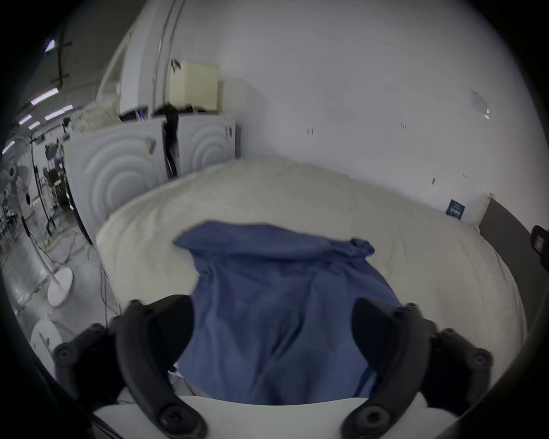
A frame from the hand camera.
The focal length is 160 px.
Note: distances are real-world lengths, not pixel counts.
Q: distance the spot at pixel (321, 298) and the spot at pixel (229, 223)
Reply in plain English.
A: About 27.2 cm apart.
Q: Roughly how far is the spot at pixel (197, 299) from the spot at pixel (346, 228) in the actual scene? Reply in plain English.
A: roughly 41.6 cm
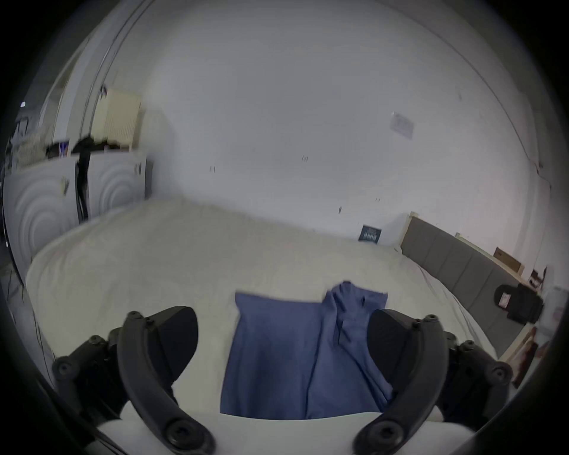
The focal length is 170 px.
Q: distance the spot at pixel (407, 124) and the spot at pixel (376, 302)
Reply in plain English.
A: About 128.6 cm apart.
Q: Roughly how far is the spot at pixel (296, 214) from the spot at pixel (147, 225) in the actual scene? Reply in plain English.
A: roughly 94.7 cm
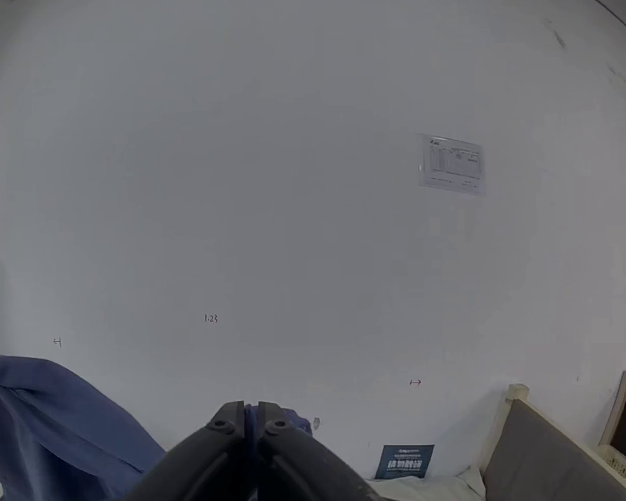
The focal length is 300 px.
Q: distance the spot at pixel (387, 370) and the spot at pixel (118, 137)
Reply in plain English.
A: About 113.4 cm apart.
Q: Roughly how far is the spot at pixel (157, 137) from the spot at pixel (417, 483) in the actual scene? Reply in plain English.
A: roughly 137.0 cm
